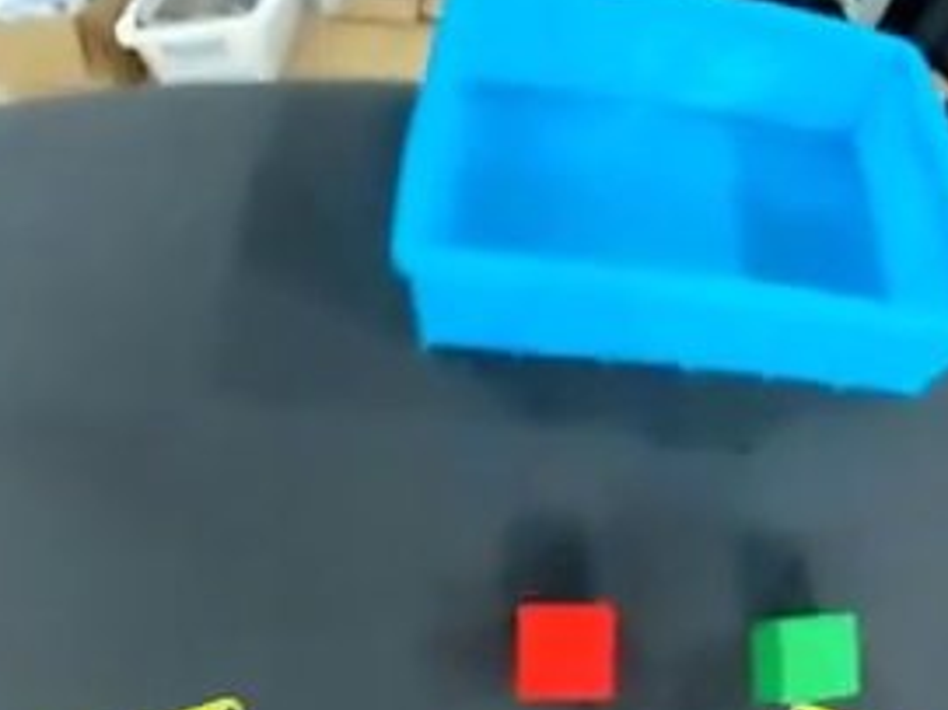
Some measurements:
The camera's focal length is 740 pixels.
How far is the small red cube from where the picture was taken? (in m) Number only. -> 0.232
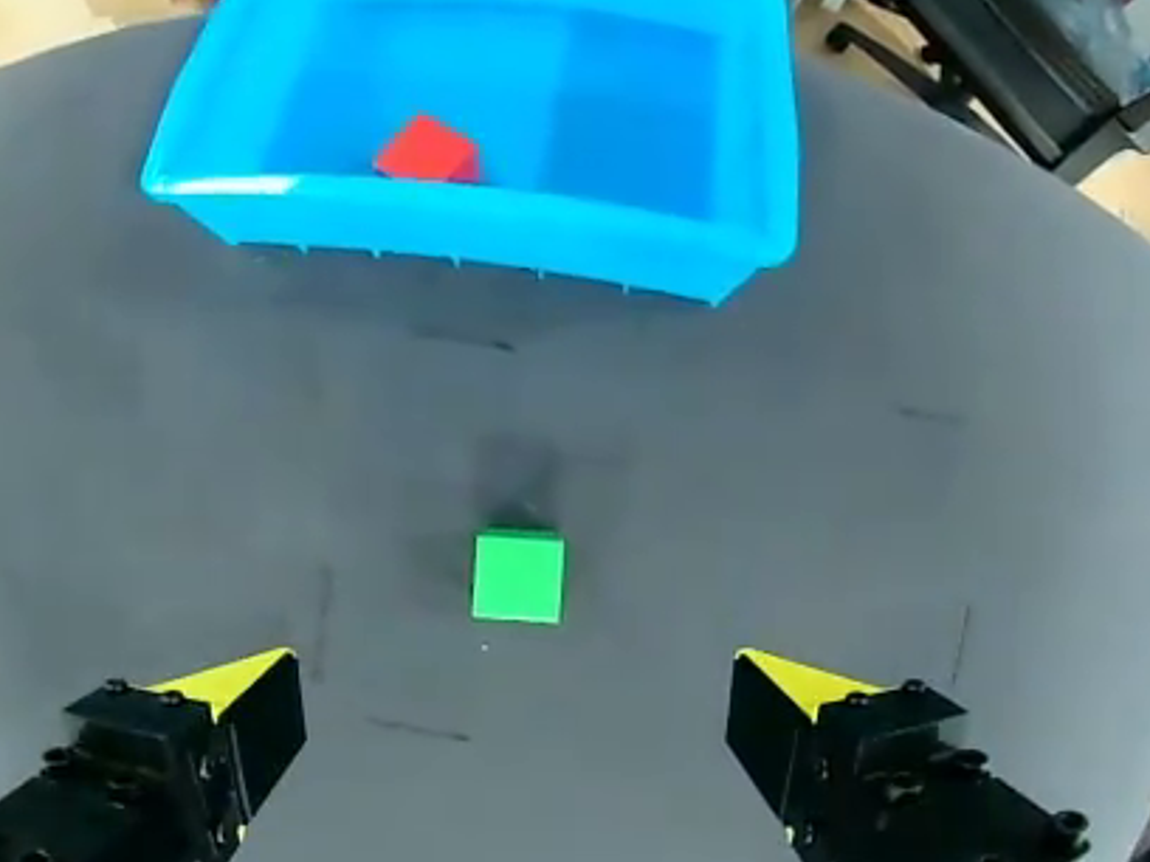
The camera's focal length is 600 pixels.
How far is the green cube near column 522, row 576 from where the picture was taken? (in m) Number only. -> 0.197
